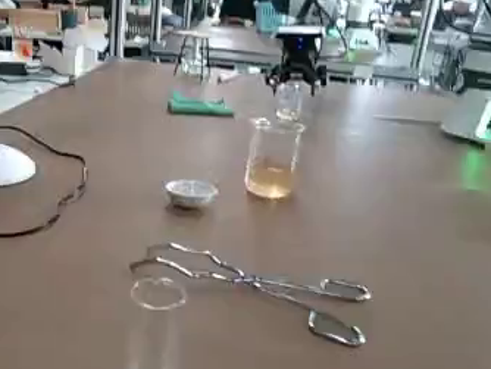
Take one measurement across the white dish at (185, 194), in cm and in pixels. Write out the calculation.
Physical size ≈ 6.2 cm
Opposite edges: (168, 194), (216, 194)
Size in the image = 216 − 168 = 48 px
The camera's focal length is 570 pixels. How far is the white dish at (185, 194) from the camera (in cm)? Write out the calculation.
Depth = focal length × physical size ÷ size in the image = 570 × 6.2 ÷ 48 = 73.6 cm
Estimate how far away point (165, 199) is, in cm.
76.4
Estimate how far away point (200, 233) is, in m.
0.67
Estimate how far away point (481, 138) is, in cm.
120.9
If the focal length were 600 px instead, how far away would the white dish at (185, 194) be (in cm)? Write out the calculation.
Depth = focal length × physical size ÷ size in the image = 600 × 6.2 ÷ 48 = 77.5 cm
